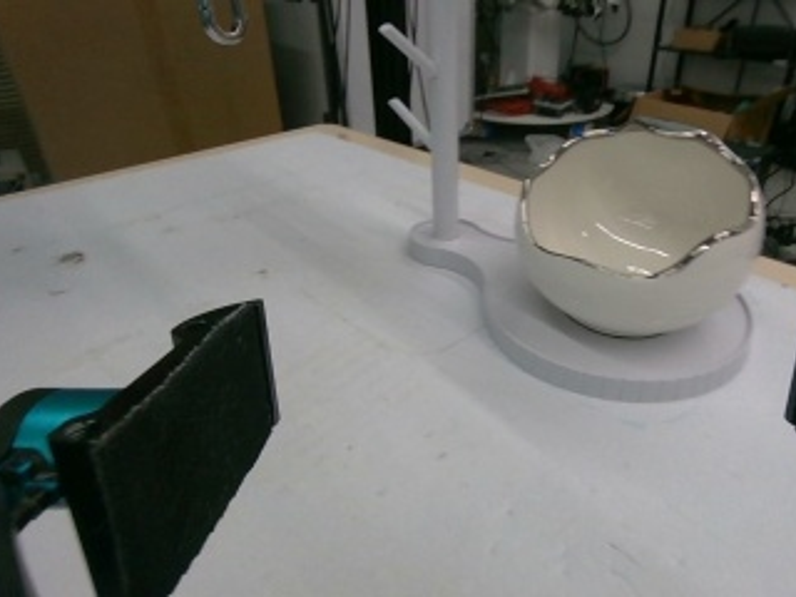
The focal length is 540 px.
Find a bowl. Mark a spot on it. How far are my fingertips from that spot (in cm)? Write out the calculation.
Where the fingertips would meet: pixel (514, 339), depth ≈ 11.2 cm
Bowl: pixel (638, 212), depth ≈ 34.8 cm
Forward = object depth − fingertip depth = 34.8 − 11.2 = 23.6 cm
Right of the fingertips ≈ 9.9 cm
Down from the fingertips ≈ -6.5 cm
Distance = √(forward² + right² + down²) = √(23.6² + 9.9² + (-6.5)²) = 26.4 cm
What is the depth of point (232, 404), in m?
0.080
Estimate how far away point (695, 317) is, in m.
0.283
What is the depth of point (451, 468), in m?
0.250
